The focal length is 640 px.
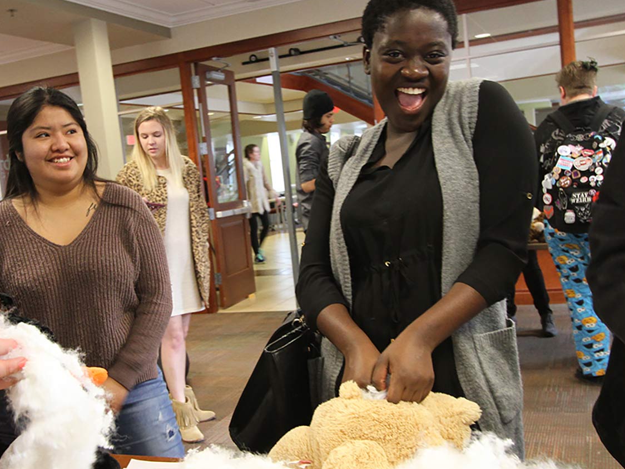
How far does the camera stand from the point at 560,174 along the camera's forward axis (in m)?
3.53

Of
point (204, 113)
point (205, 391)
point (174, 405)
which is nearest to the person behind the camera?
point (174, 405)

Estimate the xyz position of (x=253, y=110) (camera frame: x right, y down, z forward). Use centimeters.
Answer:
(-146, -304, 1570)

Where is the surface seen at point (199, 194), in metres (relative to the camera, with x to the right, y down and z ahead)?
(-0.69, -0.24, 3.85)

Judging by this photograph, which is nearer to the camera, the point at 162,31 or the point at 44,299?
the point at 44,299

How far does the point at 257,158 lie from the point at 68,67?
15.7 feet

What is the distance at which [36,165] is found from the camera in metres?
1.75

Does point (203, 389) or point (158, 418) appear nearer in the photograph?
point (158, 418)

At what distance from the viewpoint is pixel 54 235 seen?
1708mm

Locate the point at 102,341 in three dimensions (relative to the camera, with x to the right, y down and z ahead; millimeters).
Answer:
(-564, 286, 1667)

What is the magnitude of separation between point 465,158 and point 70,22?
571 cm

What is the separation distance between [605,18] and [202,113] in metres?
3.94

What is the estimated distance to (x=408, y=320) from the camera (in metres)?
1.28

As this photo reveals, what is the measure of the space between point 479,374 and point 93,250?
1041mm

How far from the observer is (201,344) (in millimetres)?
5497

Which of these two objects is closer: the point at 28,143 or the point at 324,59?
the point at 28,143

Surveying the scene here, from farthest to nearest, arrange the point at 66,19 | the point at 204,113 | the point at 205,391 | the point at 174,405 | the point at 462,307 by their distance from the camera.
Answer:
the point at 204,113 > the point at 66,19 > the point at 205,391 > the point at 174,405 > the point at 462,307

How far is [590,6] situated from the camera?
5661 mm

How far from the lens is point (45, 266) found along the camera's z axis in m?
1.65

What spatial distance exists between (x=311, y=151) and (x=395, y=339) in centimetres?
334

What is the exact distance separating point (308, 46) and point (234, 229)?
8.47 ft

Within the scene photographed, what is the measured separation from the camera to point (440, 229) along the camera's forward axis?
1.27 m

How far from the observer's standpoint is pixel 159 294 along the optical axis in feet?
5.97
